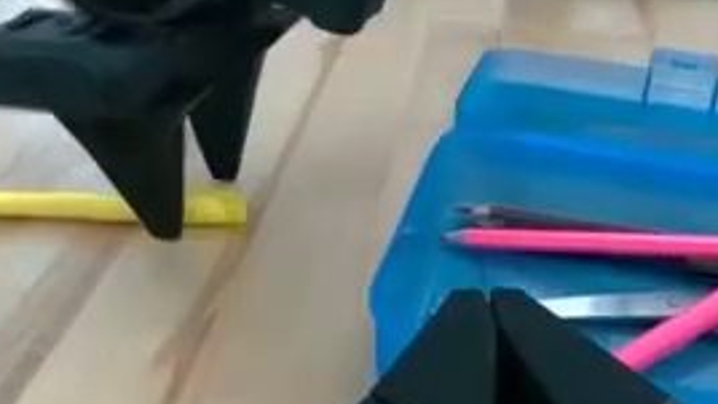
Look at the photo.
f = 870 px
Range to point (341, 113)? Tell me briefly.
Approximately 0.437 m.
Range to point (400, 341)? Tell me briefly.
Approximately 0.268 m.
Range to point (633, 68)? Tell me briefly.
Approximately 0.468 m.
Range to point (606, 271)? Tell me briefly.
Approximately 0.328 m.
Range to point (547, 341)? Tell me briefly.
Approximately 0.087 m.
Range to point (679, 386)? Tell me briefly.
Approximately 0.276 m.
i need the depth for point (534, 28)
Tell me briefly.
Roughly 0.545 m from the viewpoint.
Estimate the real-world distance between point (633, 68) and point (400, 341). Tell me briefly.
About 0.270 m, straight-line.
